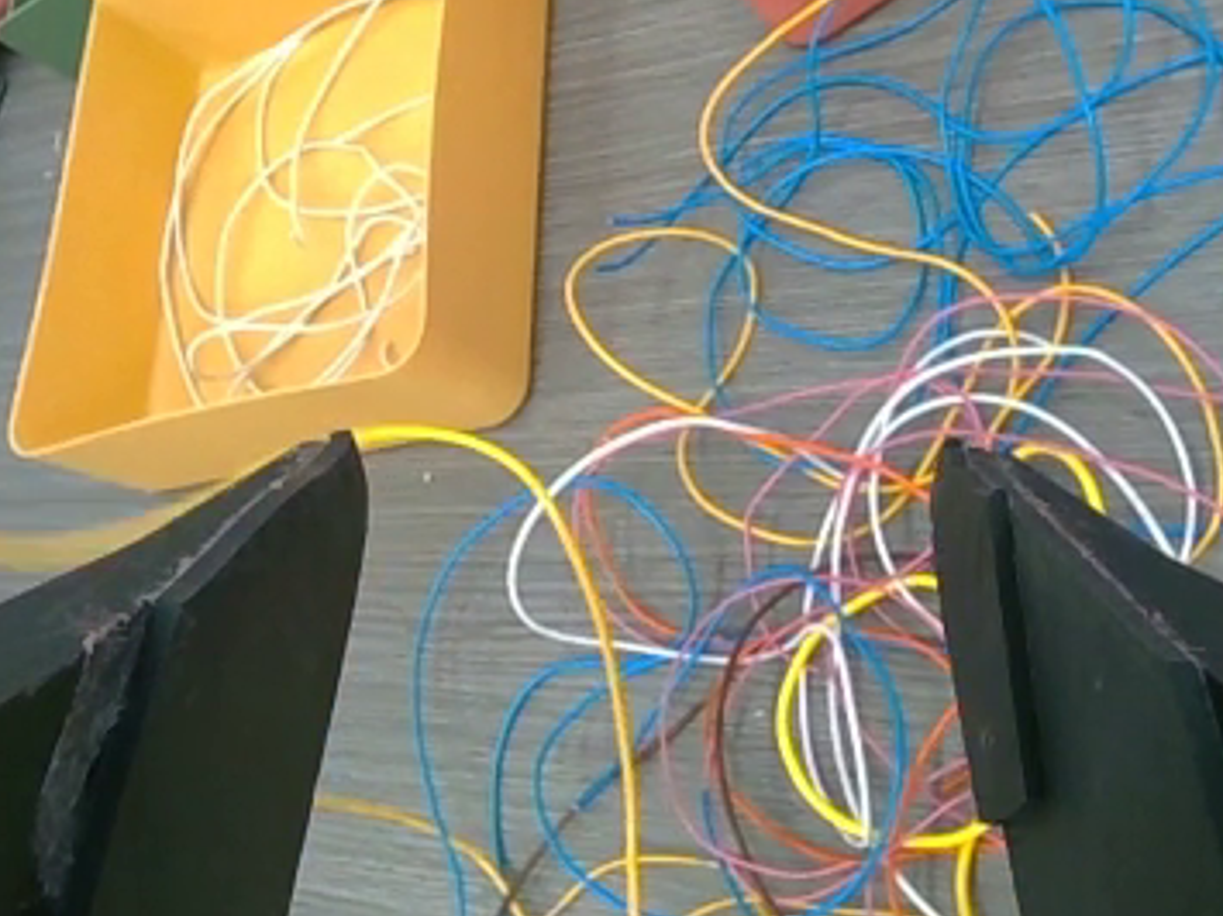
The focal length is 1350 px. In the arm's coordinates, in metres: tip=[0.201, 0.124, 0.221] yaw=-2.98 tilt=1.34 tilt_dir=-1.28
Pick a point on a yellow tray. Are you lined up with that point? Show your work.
Yellow tray: pixel (456, 46)
Where the gripper would land if it went straight down: (1105, 731)
Gap right in the picture ≈ -0.165 m
Gap up in the picture ≈ 0.215 m
Picture right, in the arm's axes = (cos(yaw), sin(yaw)) = (cos(-2.98), sin(-2.98)) = (-0.987, -0.161)
Picture up, in the arm's axes = (-sin(yaw), cos(yaw)) = (0.161, -0.987)
Move = gap right × picture right + gap up × picture up = -0.165 × (-0.987, -0.161) + 0.215 × (0.161, -0.987) = (0.197, -0.186) m
New position = tip + move = (0.201, 0.124) + (0.197, -0.186) = (0.398, -0.062) m
Length of the move = √(0.197² + (-0.186)²) = 0.271 m
Lined up (within 0.02 m)? 0.271 ≥ 0.02, so no
